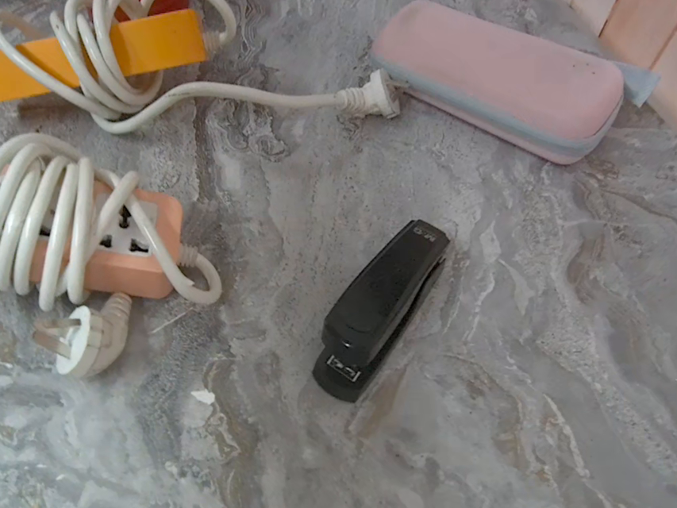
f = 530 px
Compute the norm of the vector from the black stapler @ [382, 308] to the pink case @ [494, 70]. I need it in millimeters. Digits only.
210
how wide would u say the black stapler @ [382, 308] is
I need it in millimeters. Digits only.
34
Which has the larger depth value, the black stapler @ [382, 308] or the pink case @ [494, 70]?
pink case
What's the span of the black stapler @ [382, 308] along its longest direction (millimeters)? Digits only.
105
